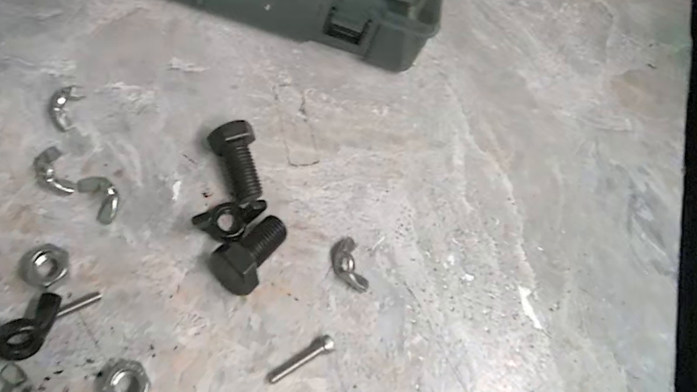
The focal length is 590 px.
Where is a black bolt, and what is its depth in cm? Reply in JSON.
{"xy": [236, 261], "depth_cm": 29.2}
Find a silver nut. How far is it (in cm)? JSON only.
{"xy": [125, 381], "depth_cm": 27.3}
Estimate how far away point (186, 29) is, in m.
0.386
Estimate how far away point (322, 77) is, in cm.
38.4
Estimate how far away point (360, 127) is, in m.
0.369
